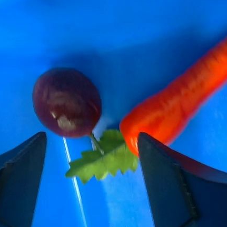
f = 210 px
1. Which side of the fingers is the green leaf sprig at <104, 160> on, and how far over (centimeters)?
1.2 cm to the right
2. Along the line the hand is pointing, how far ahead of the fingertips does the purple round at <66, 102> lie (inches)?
Approximately 1.1 in
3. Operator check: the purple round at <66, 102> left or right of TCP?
Left
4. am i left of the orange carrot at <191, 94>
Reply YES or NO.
YES
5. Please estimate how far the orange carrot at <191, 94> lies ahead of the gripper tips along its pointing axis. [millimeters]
Approximately 28 mm
